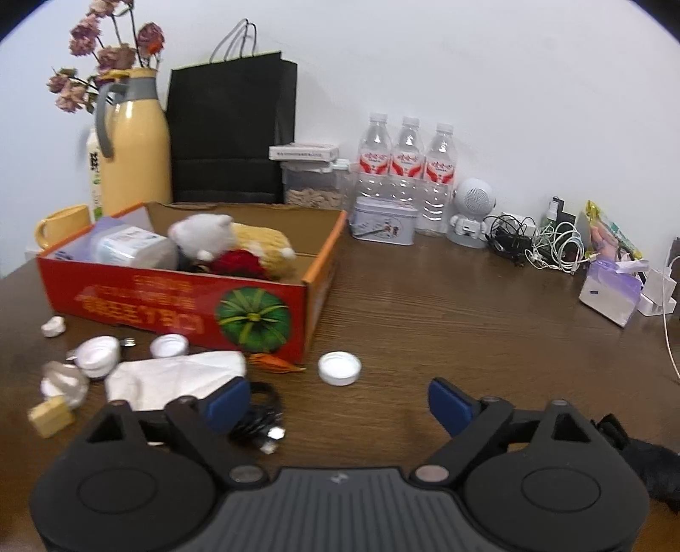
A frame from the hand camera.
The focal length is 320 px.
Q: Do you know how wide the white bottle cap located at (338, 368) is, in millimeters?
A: 31
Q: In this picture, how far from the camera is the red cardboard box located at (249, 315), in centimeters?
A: 21.8
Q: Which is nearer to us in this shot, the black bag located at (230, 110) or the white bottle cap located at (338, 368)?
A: white bottle cap
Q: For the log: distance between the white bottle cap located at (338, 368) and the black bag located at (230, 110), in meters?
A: 0.497
